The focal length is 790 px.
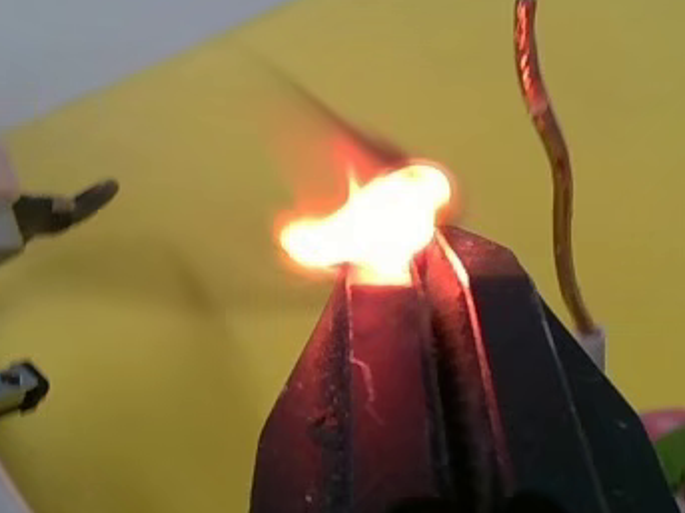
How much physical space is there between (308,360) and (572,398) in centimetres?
2.4

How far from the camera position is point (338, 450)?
0.211 feet

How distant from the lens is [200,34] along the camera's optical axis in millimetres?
447

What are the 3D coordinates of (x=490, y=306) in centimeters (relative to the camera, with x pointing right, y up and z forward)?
(1.4, -0.5, 7.3)

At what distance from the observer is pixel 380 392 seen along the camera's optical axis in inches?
2.64

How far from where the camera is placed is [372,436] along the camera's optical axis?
6.4 centimetres

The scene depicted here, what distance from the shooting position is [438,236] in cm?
8.6

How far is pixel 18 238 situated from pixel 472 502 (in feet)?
0.433

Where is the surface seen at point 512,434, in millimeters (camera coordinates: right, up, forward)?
(13, -14, 63)

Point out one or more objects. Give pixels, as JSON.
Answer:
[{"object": "flame", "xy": [366, 222]}]

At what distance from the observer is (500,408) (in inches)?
2.55

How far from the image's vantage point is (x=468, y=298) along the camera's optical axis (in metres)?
0.075

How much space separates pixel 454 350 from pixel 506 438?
0.012m

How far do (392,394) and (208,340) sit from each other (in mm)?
228

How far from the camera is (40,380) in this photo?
22.0 cm
